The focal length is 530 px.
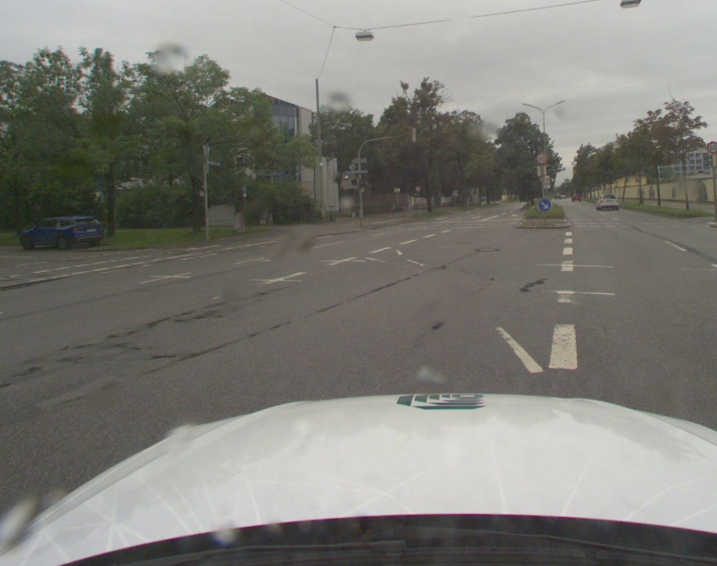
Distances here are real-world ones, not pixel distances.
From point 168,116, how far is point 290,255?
62.2 ft

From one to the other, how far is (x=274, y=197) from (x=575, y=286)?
118 ft

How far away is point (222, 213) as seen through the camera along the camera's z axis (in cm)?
4323

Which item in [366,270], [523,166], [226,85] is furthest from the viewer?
[523,166]

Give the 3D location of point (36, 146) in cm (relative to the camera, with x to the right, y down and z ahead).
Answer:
(-1693, -738, 3012)

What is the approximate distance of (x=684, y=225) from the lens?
21845mm

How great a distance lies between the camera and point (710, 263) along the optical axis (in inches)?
408

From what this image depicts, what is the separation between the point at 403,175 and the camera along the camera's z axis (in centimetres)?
6860

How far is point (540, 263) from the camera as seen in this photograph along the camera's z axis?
37.3 feet

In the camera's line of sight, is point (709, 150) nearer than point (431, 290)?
No

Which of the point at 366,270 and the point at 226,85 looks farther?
the point at 226,85

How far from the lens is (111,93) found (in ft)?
95.6

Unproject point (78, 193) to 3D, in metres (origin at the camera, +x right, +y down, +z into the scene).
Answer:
(-23.54, -7.83, 48.36)

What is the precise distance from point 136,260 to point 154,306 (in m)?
11.7

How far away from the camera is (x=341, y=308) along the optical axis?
765 centimetres

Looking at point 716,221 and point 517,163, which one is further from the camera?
point 517,163

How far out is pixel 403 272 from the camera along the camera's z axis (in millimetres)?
11037

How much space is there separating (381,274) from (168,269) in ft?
24.3

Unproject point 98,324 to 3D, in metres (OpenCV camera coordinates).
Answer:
(-3.53, 0.50, 8.12)

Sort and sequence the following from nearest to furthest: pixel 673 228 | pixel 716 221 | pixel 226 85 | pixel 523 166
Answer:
1. pixel 673 228
2. pixel 716 221
3. pixel 226 85
4. pixel 523 166

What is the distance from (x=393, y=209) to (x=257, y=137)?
26427mm

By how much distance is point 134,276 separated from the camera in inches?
575

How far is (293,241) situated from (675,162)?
27.3 meters
